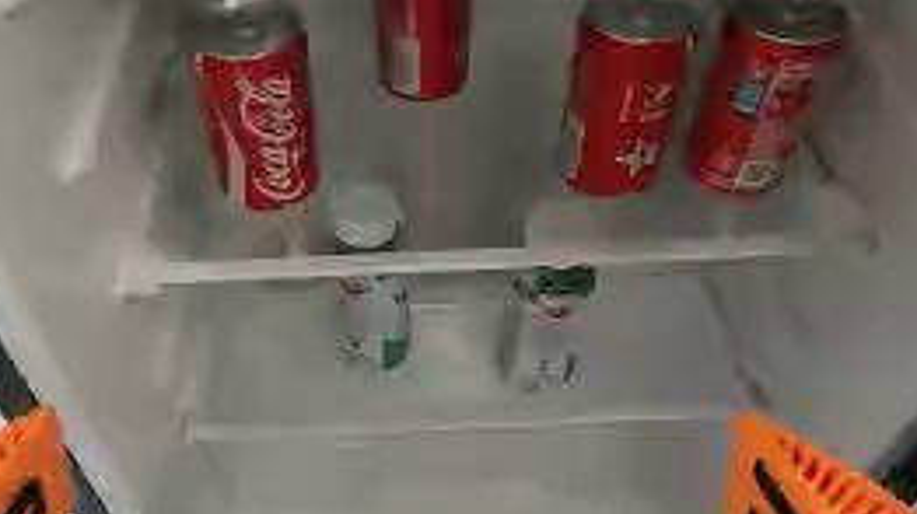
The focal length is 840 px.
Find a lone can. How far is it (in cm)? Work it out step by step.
Pixel: (257, 110)
Edge pixels: (202, 112), (313, 102)
Size in pixels = sqrt((313 - 202)^2 + (112 - 102)^2) = 111 px
Real size ≈ 5.5 cm
Distance from the camera = focal length * real size / size in pixels = 840 * 5.5 / 111 = 41.6 cm
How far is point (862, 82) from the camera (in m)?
0.434
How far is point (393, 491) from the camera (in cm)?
73.3
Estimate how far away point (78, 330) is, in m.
0.379
